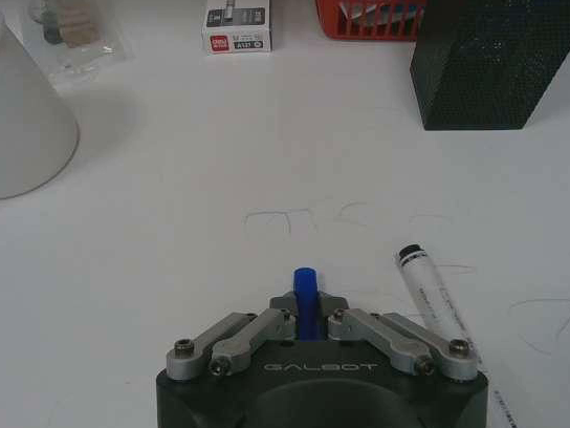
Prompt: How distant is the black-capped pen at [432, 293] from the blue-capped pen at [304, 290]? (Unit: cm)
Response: 6.8 cm

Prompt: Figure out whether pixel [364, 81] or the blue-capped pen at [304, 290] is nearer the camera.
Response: the blue-capped pen at [304, 290]

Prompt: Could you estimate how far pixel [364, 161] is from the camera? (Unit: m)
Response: 0.286 m

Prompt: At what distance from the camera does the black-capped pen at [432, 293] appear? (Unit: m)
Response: 0.217 m

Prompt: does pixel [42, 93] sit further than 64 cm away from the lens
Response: no

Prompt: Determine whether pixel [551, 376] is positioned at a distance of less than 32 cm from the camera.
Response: yes

